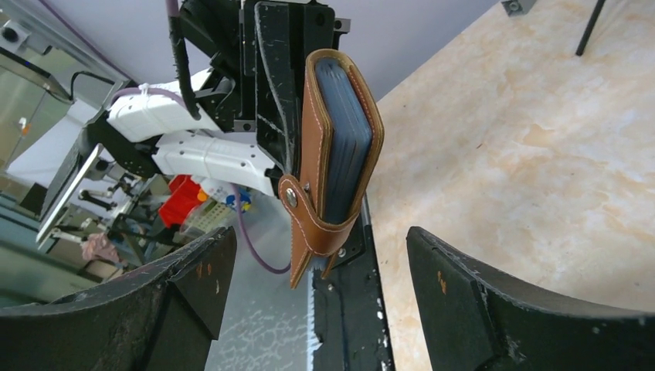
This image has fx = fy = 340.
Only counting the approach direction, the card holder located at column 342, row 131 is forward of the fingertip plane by 1.8 centimeters.
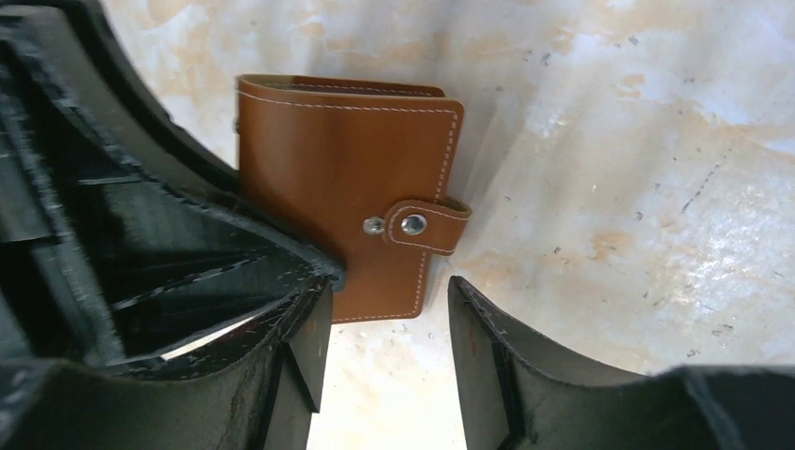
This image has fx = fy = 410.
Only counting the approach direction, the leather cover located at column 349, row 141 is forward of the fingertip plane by 2.6 centimeters.
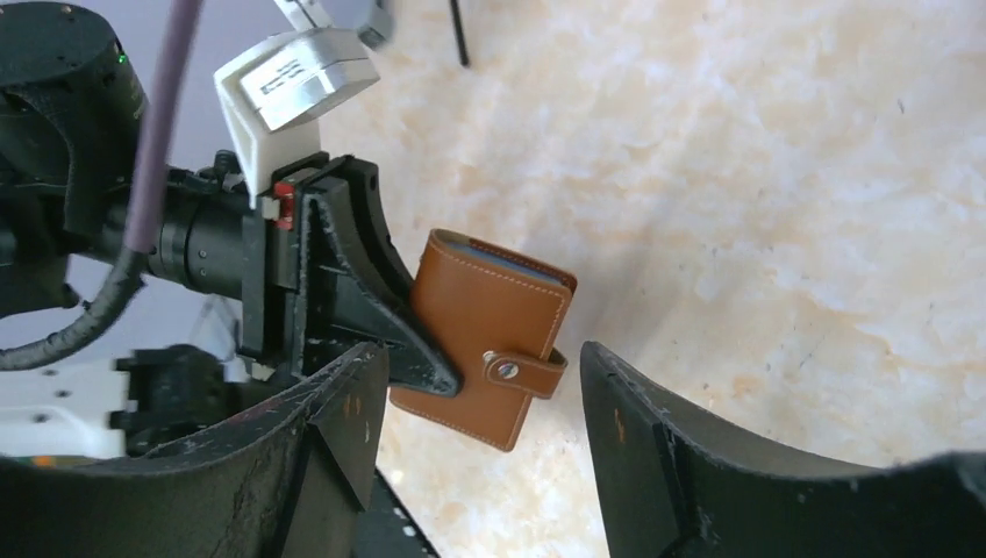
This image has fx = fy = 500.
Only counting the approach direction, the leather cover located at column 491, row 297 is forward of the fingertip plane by 6.8 centimeters.
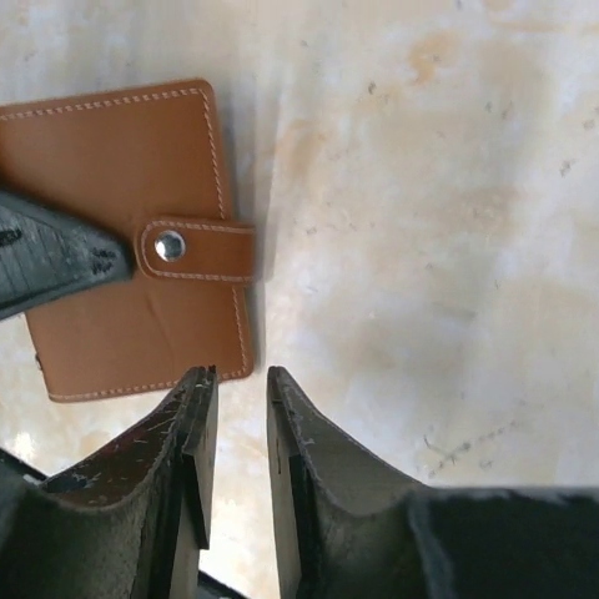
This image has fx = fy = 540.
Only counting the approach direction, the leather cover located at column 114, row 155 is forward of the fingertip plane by 6.7 centimeters.
